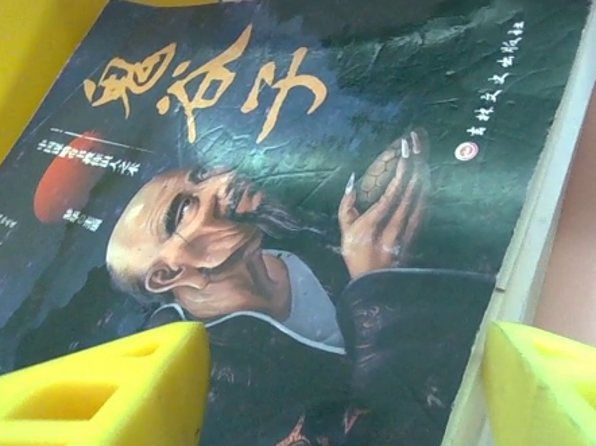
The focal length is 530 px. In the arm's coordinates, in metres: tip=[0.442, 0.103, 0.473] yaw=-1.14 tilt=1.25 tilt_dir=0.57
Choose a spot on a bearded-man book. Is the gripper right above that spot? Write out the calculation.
Bearded-man book: at (314, 173)
Going straight down, the gripper lands at: (383, 385)
Error right in the image ≈ -0.013 m
Error up in the image ≈ 0.055 m
Image right, in the arm's axes = (cos(yaw), sin(yaw)) = (cos(-1.14), sin(-1.14)) = (0.418, -0.909)
Image up, in the arm's axes = (-sin(yaw), cos(yaw)) = (0.909, 0.418)
Move = error right × image right + error up × image up = -0.013 × (0.418, -0.909) + 0.055 × (0.909, 0.418) = (0.045, 0.035) m
New position = tip + move = (0.442, 0.103) + (0.045, 0.035) = (0.487, 0.138) m
Length of the move = √(0.045² + 0.035²) = 0.057 m
Lined up (within 0.02 m)? 0.057 ≥ 0.02, so no
